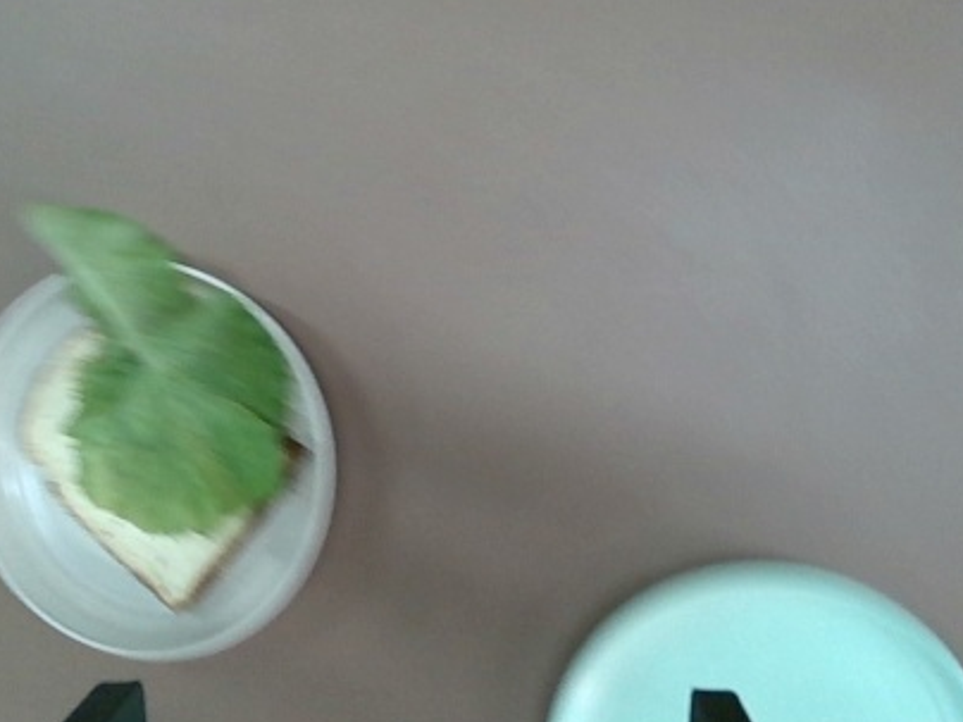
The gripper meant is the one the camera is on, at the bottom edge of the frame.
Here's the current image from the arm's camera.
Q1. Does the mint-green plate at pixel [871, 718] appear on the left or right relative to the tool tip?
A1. right

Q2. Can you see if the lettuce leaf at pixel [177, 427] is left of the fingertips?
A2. yes

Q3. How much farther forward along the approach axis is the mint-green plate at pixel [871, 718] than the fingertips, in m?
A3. 0.237 metres

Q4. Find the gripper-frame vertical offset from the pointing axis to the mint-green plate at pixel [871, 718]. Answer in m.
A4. down by 0.123 metres

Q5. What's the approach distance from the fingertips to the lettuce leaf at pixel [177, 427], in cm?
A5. 28.2 centimetres

